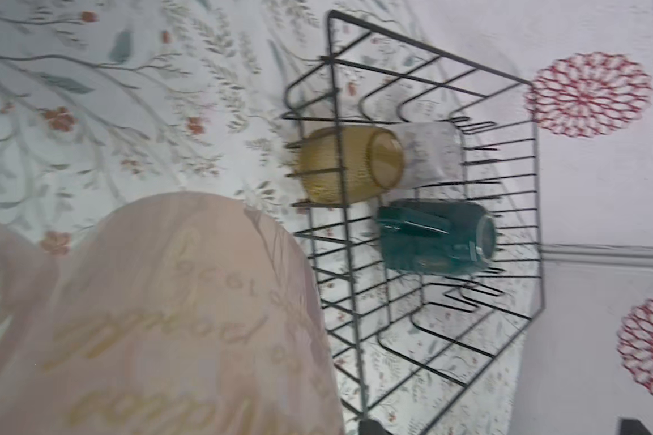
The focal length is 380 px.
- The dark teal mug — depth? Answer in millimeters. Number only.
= 381
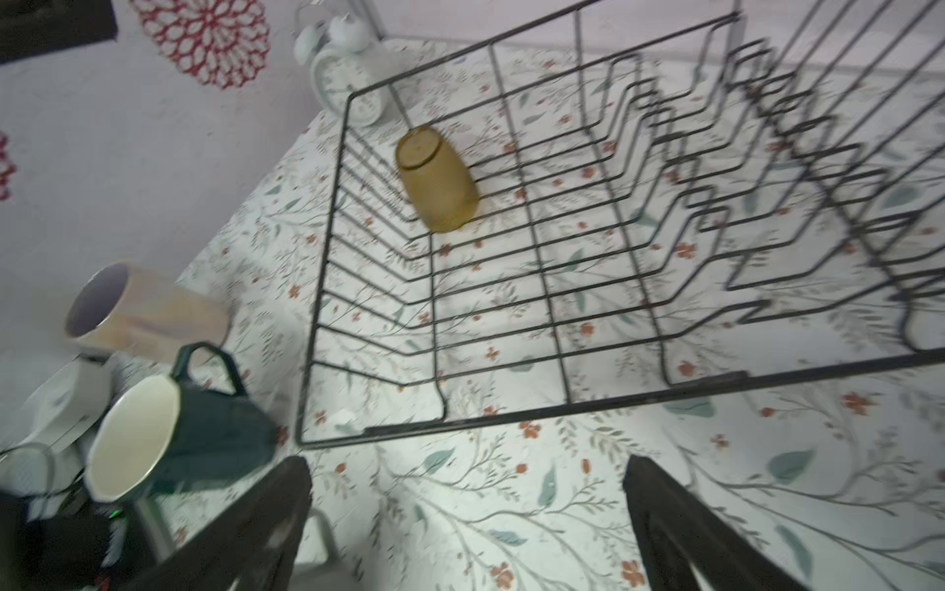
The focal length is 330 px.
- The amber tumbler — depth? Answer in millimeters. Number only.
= 309
